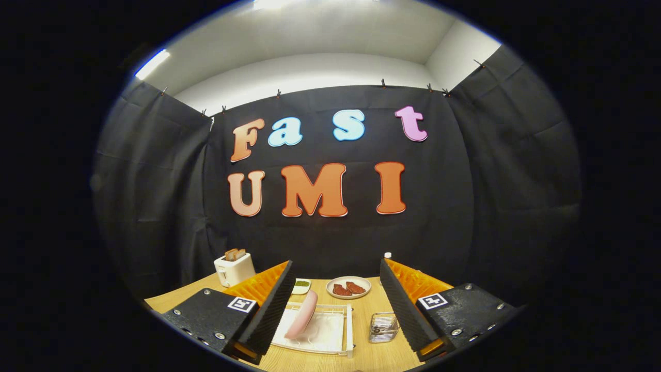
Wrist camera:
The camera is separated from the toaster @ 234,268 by 51.8 cm.
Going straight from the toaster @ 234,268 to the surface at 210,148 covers 94.4 cm.
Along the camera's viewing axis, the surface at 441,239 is 75.7 cm out.
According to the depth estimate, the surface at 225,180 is 89.1 cm from the camera.
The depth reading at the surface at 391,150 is 83.5 cm.
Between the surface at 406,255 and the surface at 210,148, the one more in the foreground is the surface at 406,255.
